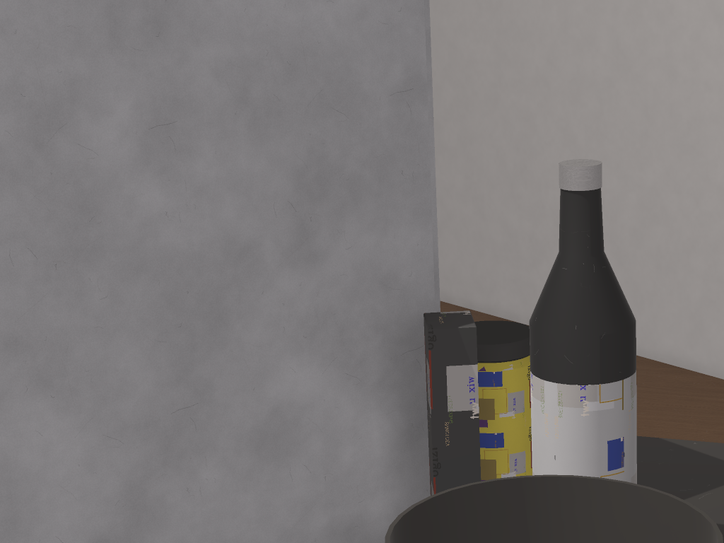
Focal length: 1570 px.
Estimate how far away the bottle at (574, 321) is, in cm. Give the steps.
Actual size ≈ 7.4 cm
Endpoints: (529, 322), (635, 321)
Apparent size = √((635 − 529)² + (322 − 321)²) = 106 px
Distance from the camera = focal length × actual size / apparent size = 1570 × 7.4 / 106 = 109.6 cm
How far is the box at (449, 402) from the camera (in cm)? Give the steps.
Actual size ≈ 3.8 cm
Endpoints: (427, 403), (478, 401)
Apparent size = √((478 − 427)² + (403 − 401)²) = 51 px
Distance from the camera = focal length × actual size / apparent size = 1570 × 3.8 / 51 = 117.0 cm
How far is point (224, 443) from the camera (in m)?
1.111
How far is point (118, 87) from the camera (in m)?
1.017
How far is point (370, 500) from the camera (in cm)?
119.7
